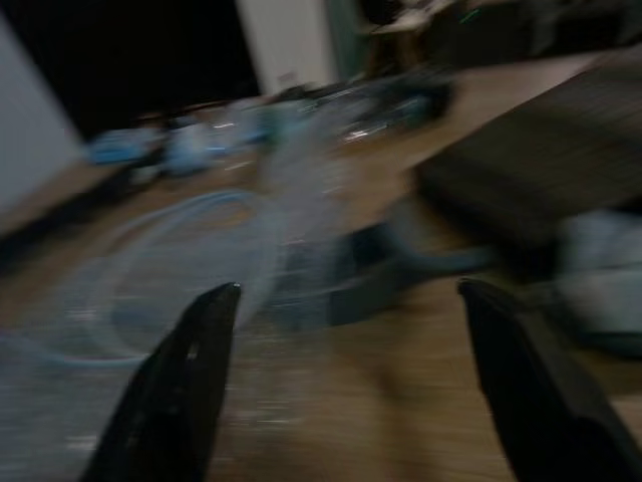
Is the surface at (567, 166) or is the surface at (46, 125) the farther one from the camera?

The surface at (46, 125)

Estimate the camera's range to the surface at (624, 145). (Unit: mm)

213mm

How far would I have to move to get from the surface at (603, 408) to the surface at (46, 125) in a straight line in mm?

988mm

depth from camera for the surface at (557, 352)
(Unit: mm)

73mm

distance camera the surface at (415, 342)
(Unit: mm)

185mm

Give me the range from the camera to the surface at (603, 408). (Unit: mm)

63mm

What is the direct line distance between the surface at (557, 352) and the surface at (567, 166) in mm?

177mm

